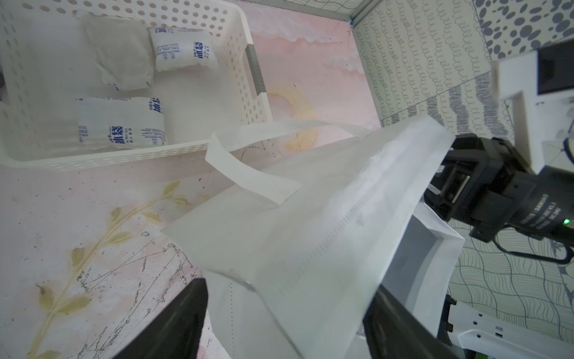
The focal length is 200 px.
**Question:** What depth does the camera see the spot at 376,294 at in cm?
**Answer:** 8.1 centimetres

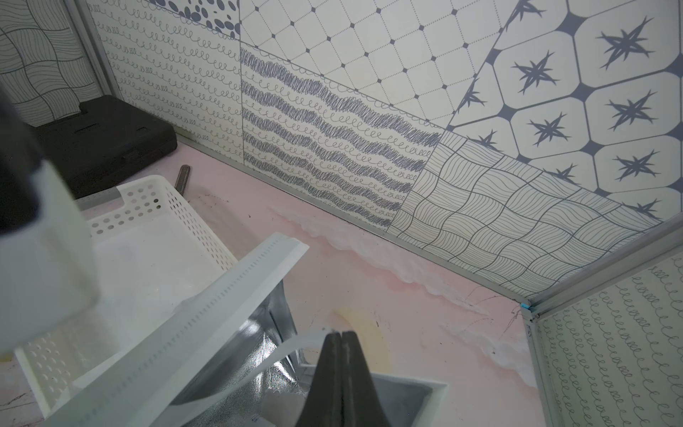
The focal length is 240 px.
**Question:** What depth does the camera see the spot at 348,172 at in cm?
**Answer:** 54.1 centimetres

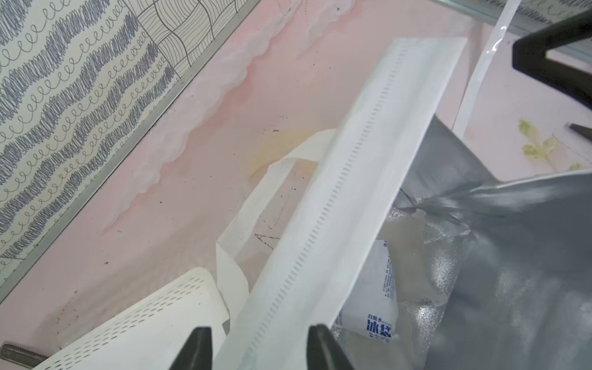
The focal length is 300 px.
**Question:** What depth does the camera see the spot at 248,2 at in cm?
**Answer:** 56.8 centimetres

